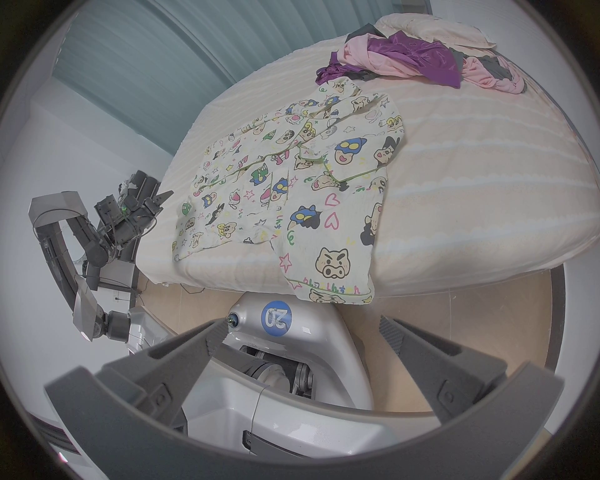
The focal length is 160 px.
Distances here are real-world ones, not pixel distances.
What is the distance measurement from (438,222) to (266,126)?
0.471m

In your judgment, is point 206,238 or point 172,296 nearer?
point 206,238

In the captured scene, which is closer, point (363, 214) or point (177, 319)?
point (363, 214)

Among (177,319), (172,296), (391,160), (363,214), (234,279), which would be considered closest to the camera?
(363,214)

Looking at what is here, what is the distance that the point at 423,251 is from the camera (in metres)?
0.171

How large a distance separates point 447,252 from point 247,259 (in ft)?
1.018

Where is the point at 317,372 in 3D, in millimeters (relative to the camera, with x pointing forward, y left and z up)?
(323, -45, -319)

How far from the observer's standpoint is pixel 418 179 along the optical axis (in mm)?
192

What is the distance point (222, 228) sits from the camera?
329mm

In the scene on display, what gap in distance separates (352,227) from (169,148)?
2.868 m

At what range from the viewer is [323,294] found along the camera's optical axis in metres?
0.211

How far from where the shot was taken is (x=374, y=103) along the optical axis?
250 mm

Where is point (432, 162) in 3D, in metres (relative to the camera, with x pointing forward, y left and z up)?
(0.187, -0.203, 0.118)

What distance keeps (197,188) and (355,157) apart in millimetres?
494

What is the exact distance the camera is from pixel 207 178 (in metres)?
0.441

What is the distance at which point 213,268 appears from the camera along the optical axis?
1.096 ft

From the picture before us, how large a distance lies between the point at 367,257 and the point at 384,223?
0.181ft

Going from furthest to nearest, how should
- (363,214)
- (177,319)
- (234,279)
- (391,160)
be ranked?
(177,319)
(234,279)
(391,160)
(363,214)

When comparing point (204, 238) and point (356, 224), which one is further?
point (204, 238)

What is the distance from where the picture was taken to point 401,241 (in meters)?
0.185

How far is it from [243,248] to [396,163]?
0.300 m

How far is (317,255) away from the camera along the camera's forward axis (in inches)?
8.51

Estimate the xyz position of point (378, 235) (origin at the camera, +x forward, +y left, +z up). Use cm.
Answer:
(19.8, -10.3, 0.6)
